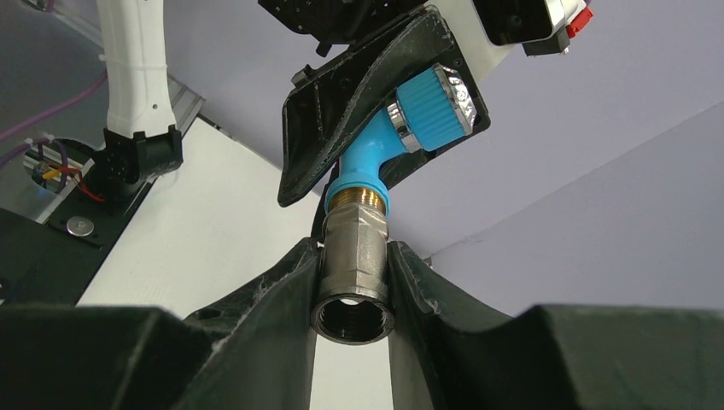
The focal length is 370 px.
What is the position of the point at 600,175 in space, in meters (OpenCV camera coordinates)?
(0.531, -0.061, 0.803)

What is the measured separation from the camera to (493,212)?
0.936 meters

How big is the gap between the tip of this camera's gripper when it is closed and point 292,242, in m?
0.612

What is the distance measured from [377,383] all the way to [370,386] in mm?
23

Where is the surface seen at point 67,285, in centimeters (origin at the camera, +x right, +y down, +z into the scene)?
(-36.0, 10.2, 44.9)

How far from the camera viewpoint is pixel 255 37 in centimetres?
65.8

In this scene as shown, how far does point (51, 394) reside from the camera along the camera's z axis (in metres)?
0.029

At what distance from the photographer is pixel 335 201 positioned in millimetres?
148

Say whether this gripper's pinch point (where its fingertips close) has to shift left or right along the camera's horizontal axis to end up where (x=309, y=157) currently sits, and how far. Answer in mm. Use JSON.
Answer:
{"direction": "left", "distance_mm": 22}

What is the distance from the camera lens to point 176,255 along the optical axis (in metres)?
0.565

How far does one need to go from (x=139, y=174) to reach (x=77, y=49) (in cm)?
33.0

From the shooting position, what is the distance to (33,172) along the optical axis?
0.482 meters

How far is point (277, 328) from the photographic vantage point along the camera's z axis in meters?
0.078

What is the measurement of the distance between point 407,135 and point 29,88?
2.055 feet

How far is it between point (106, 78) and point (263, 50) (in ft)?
0.887

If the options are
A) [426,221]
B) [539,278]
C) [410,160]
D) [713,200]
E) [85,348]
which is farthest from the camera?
[426,221]

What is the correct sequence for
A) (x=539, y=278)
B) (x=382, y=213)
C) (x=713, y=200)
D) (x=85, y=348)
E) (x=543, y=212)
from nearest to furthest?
1. (x=85, y=348)
2. (x=382, y=213)
3. (x=713, y=200)
4. (x=539, y=278)
5. (x=543, y=212)

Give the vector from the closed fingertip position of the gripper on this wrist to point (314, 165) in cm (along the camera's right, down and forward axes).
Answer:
(-1.9, -3.7, 2.8)

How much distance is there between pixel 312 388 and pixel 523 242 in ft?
1.884

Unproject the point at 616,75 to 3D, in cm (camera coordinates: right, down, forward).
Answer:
(47.3, -23.5, 66.9)

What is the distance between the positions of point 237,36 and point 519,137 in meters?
0.594

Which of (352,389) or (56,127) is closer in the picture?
(56,127)

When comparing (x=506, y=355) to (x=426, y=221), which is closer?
(x=506, y=355)

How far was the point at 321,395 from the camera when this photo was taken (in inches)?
24.36

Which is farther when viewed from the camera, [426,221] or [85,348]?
[426,221]

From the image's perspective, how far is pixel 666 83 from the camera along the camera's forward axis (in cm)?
67.4

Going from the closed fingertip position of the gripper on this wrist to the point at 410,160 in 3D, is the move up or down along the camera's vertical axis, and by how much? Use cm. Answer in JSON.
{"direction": "up", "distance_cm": 4.2}
